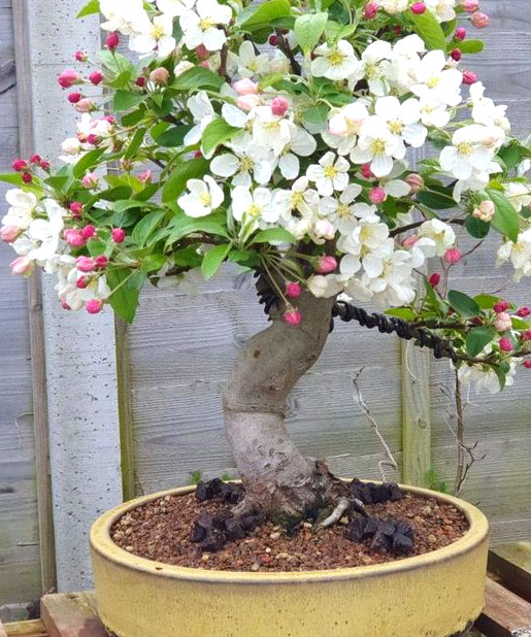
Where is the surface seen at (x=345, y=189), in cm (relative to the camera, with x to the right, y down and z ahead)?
(8, -13, 103)

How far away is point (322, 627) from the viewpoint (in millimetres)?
1061

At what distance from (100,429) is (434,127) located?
107 centimetres

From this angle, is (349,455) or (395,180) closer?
(395,180)

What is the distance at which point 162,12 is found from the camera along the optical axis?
1.05 meters

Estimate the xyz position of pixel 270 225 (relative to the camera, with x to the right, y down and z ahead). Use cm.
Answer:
(1, -9, 103)

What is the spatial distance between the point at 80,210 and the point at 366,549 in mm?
488

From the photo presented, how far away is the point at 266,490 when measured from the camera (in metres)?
1.26

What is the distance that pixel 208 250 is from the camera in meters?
1.08

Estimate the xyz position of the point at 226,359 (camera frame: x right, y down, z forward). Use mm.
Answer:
(-75, 78, 2016)

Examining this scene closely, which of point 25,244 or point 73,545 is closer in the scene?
point 25,244

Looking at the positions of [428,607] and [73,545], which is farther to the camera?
[73,545]

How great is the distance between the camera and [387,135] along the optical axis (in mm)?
972

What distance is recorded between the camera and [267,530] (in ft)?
4.04

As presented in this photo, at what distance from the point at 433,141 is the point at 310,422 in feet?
3.38

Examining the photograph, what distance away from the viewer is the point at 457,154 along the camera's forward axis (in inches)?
40.3

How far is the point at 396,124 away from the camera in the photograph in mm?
988

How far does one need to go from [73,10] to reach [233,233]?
0.99 m

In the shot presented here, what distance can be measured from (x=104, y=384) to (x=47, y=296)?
19 centimetres

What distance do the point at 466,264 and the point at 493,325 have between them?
87 centimetres

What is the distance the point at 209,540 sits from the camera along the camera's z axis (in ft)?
3.87
